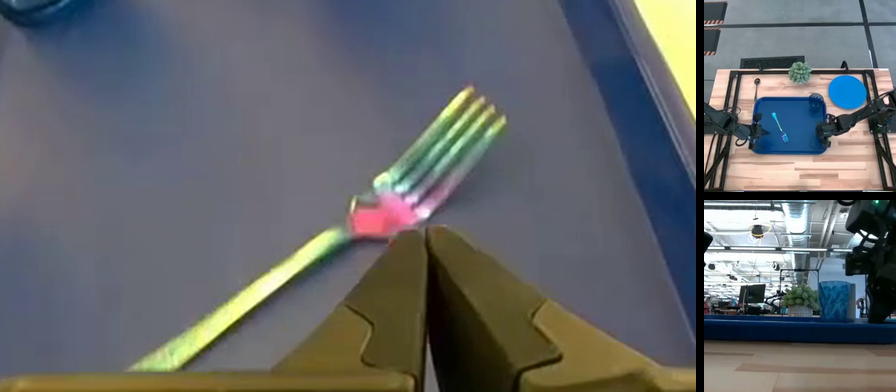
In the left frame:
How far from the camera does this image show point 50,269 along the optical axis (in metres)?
0.261

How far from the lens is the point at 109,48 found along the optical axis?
1.037 feet

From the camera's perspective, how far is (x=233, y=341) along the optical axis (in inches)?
9.00

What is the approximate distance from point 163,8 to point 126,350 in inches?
7.25

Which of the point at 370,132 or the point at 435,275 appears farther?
the point at 370,132

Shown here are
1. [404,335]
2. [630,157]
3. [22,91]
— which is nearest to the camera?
[404,335]

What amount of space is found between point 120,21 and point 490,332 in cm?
31.3

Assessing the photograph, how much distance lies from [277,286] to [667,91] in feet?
0.530

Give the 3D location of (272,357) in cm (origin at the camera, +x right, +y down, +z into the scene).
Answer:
(-2.7, 5.8, 22.2)

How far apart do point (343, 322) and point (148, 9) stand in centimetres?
30.0

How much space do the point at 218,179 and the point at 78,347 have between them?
0.086m

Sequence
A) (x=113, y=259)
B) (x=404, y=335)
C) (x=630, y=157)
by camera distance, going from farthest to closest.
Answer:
(x=113, y=259), (x=630, y=157), (x=404, y=335)

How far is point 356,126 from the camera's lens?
261 millimetres

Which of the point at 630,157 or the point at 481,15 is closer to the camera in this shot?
the point at 630,157

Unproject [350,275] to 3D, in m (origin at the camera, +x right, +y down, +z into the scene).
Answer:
(0.001, 0.030, 0.231)

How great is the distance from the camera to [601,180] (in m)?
0.226

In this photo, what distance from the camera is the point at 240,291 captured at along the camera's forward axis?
0.777ft

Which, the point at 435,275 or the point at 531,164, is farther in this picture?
the point at 531,164

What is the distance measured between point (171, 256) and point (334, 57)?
116 millimetres

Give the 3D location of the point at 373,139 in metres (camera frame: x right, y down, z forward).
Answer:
(0.011, -0.025, 0.256)

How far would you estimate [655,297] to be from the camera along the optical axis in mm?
203

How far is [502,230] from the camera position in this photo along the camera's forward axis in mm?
226

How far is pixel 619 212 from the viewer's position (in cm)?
21.9
